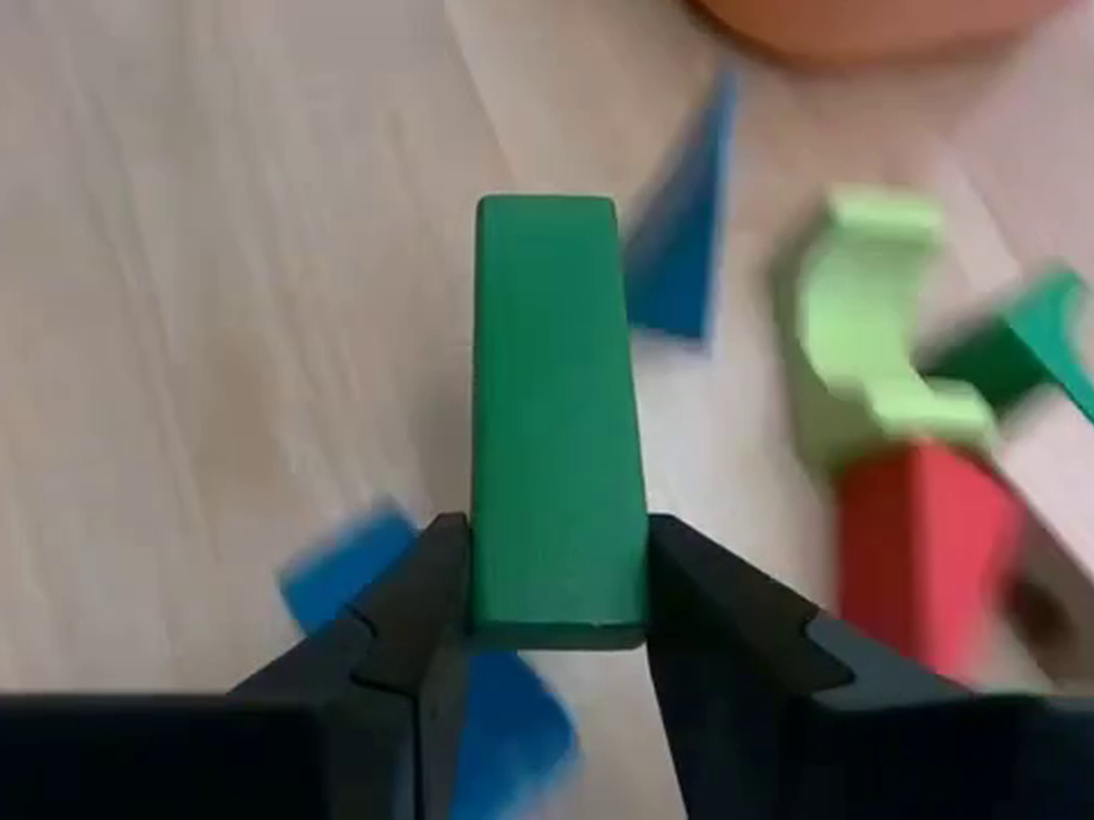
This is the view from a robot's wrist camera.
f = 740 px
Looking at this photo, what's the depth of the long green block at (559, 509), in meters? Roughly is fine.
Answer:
0.10 m
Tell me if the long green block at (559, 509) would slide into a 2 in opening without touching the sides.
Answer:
Yes
